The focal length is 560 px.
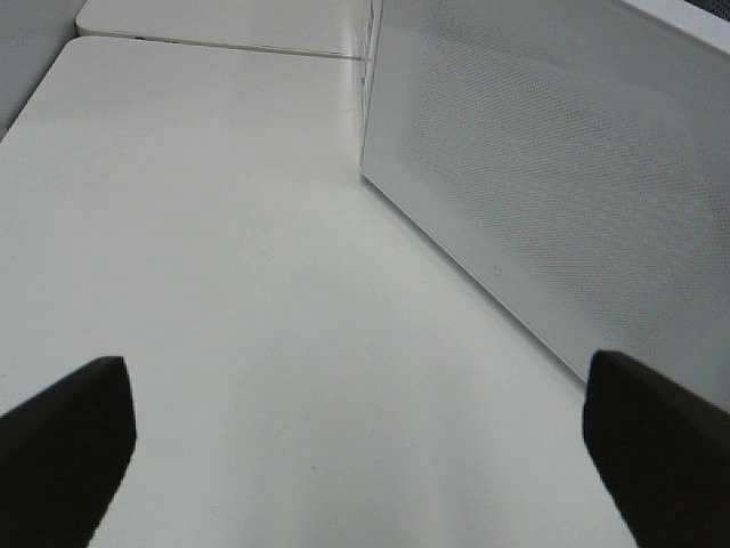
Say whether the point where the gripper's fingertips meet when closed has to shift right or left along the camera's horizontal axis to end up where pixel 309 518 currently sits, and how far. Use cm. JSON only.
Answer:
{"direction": "left", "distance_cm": 3.2}

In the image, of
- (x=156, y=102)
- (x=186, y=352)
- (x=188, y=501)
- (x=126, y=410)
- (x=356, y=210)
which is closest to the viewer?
(x=126, y=410)

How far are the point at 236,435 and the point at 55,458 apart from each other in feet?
0.983

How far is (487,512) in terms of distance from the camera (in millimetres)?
357

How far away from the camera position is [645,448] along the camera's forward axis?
0.101m

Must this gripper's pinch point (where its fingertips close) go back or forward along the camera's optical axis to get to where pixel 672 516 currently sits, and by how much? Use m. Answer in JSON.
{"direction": "back", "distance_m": 0.027}

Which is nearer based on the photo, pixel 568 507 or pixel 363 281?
pixel 568 507

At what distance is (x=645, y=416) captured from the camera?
100 mm

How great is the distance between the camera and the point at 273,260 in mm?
481

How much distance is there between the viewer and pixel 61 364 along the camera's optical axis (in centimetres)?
39.8

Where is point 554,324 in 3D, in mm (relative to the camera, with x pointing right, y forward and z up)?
(140, 412, -55)

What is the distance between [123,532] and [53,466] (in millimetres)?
286

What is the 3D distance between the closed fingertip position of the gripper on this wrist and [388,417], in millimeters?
286

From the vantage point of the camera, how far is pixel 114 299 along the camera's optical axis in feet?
1.443

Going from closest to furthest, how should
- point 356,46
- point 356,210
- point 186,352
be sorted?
point 186,352 < point 356,210 < point 356,46

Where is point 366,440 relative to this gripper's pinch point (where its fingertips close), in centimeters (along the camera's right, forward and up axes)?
(0.3, 26.0, -9.7)

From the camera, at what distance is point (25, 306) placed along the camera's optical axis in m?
0.428

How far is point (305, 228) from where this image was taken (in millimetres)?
510

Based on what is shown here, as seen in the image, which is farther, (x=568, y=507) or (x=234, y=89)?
(x=234, y=89)

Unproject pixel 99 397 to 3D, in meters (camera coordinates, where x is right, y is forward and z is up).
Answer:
(-0.049, 0.105, -0.027)

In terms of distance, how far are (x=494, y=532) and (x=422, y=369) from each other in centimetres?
11.7

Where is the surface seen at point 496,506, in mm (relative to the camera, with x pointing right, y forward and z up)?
(85, 359, -163)

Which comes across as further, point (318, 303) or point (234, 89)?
point (234, 89)

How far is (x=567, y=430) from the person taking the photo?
15.68 inches

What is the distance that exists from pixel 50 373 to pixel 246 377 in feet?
0.437

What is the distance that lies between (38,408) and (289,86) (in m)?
0.614
